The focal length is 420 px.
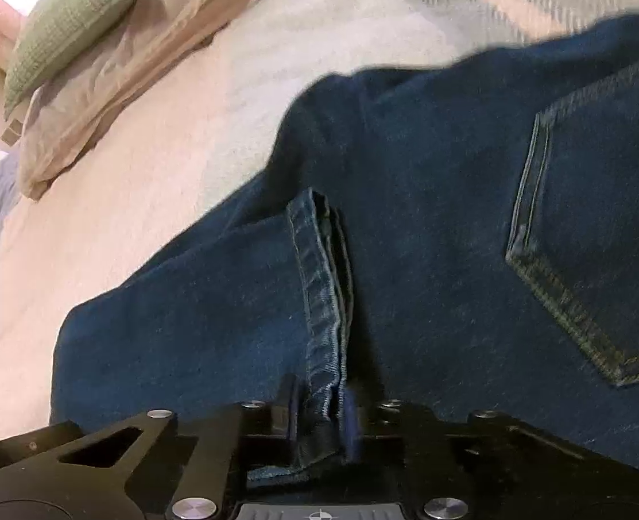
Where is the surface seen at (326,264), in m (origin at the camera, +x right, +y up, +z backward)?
(0.003, -0.002, -0.175)

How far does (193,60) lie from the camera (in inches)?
25.01

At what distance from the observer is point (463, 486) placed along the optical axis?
0.203ft

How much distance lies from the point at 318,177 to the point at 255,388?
11.4 centimetres

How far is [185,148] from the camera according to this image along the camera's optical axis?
17.87 inches

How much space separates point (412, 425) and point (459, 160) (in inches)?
5.01

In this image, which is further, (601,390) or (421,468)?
(601,390)

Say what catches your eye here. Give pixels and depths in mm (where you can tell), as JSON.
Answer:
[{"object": "green pillow", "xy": [80, 4], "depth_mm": 604}, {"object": "leg hem", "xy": [321, 287]}]

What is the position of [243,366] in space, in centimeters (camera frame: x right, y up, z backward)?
(-3.2, -4.4, -17.4)

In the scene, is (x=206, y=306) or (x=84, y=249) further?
(x=84, y=249)

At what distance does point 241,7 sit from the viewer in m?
0.62

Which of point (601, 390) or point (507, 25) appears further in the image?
point (507, 25)

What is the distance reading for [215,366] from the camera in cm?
18.3

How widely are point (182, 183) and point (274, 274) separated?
26.7 centimetres

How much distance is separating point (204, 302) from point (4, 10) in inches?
82.21

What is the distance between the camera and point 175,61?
693 millimetres

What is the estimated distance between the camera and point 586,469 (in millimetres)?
61

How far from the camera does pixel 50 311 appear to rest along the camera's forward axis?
1.605ft
